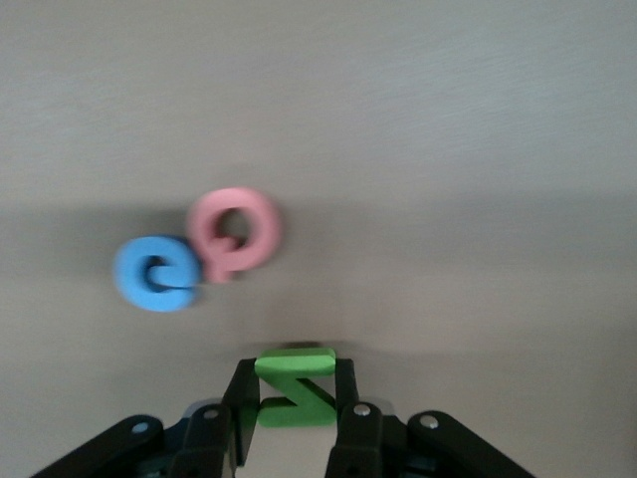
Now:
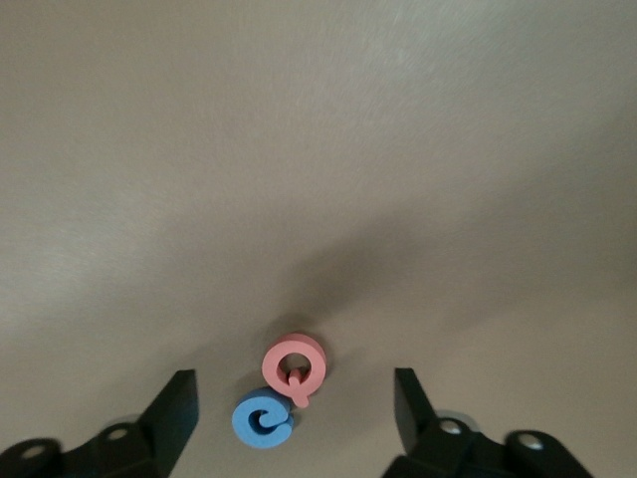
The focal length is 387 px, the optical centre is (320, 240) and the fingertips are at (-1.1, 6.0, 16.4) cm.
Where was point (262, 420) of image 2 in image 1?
[156, 272]
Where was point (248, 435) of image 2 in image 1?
[127, 280]
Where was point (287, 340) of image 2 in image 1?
[245, 189]
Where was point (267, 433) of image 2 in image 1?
[153, 291]
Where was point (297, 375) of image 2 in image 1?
[229, 242]
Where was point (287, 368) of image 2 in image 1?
[222, 230]
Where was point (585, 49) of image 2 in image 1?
out of view
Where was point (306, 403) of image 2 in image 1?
[222, 280]
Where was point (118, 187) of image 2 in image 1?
out of view
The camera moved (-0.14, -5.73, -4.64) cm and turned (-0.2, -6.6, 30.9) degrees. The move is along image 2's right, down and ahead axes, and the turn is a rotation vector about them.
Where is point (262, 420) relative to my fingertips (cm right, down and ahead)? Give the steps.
Match in image 1: (156, 272)
Lens distortion: small
With the camera's turn undone = (156, 272) rotated by (0.2, 6.6, -30.9) degrees = (242, 335)
Shift in y = 335 - 420 = -85 px
Pixels from centre = 335 - 240 = 95 px
Depth = (focal length · move down - pixels from centre · move ahead) / shift = (387 · (-5.73) - 95 · (-4.64)) / (-85) = (-2217.51 - (-440.8)) / (-85) = -1776.71 / (-85) = 20.9 cm
Right of the camera = (x - centre x) · depth / focal length = (262 - 320) · 20.9 / 387 = -3.1 cm
Down from the camera = (y - centre y) · depth / focal length = (420 - 240) · 20.9 / 387 = 9.7 cm
From the fingertips = (right, down, depth) - fingertips = (-3.1, 9.7, 20.9) - (-1.1, 6.0, 16.4) = (-2.0, 3.7, 4.5) cm
Between the fingers? no
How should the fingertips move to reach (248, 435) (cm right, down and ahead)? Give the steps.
Match in image 1: (127, 280)
Lens distortion: small
With the camera's turn undone = (127, 280) rotated by (0.2, 6.6, -30.9) degrees = (223, 355)
Shift in y = 355 - 435 = -80 px
Pixels from centre = 355 - 240 = 115 px
Depth = (focal length · move down - pixels from centre · move ahead) / shift = (387 · (-5.73) - 115 · (-4.64)) / (-80) = (-2217.51 - (-533.6)) / (-80) = -1683.91 / (-80) = 21.0 cm
Right of the camera = (x - centre x) · depth / focal length = (248 - 320) · 21.0 / 387 = -3.9 cm
Down from the camera = (y - centre y) · depth / focal length = (435 - 240) · 21.0 / 387 = 10.6 cm
From the fingertips = (right, down, depth) - fingertips = (-3.9, 10.6, 21.0) - (-1.1, 6.0, 16.4) = (-2.8, 4.6, 4.6) cm
Between the fingers? no
